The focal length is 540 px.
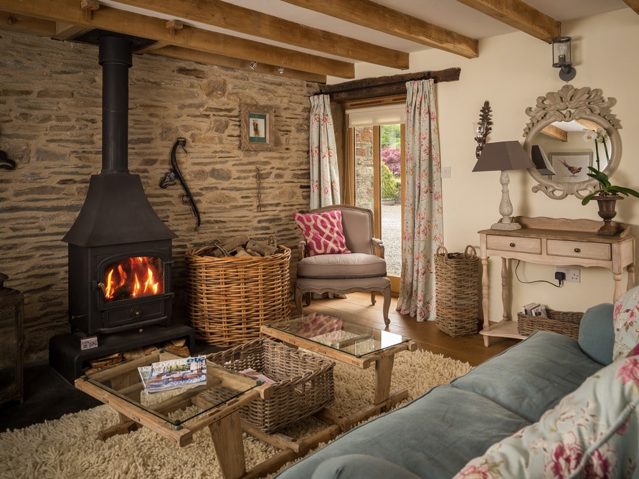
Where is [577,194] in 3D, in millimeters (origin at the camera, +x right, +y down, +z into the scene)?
(1957, -340, 4051)

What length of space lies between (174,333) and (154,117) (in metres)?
1.80

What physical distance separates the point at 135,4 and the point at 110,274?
1.69m

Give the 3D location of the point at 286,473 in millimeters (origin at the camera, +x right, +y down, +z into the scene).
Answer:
(-91, 650, 1495)

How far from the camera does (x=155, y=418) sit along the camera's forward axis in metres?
2.08

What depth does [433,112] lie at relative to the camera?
4725 millimetres

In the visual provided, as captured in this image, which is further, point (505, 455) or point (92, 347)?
point (92, 347)

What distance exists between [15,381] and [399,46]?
12.7 feet

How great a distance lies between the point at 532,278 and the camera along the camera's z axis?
14.2 ft

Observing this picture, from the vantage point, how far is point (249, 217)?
5.18 metres

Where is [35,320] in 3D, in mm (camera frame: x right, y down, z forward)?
(-1995, 567, 3810)

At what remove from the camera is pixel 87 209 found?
363cm

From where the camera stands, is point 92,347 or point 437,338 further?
point 437,338

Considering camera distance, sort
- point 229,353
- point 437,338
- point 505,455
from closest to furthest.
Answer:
1. point 505,455
2. point 229,353
3. point 437,338

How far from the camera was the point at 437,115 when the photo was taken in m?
4.81

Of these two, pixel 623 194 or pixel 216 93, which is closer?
pixel 623 194

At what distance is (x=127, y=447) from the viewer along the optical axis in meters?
2.57

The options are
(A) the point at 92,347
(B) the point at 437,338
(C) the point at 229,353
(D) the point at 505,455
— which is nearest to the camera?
(D) the point at 505,455

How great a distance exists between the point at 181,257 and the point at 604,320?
11.1 ft

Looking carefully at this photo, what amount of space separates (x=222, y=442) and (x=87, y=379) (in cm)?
73

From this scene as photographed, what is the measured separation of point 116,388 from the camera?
240 cm

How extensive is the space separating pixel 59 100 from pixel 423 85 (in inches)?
116

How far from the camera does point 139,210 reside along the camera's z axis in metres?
3.71
